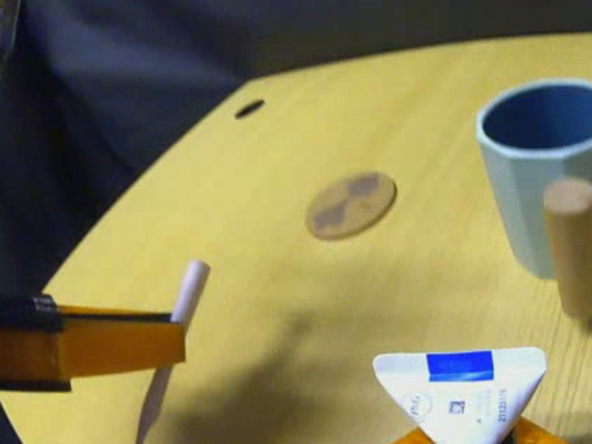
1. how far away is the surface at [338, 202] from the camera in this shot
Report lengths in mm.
The surface at [338, 202] sits about 393mm away.
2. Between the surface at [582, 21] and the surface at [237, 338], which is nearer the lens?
the surface at [237, 338]
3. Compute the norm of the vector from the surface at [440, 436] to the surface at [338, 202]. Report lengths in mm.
Looks like 300mm.
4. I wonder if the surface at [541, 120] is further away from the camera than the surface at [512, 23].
no
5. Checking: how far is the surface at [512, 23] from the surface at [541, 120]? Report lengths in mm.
Roughly 390mm in a straight line.
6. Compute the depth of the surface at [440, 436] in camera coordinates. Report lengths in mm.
106mm.
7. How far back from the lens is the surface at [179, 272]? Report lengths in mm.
Roughly 444mm from the viewpoint.
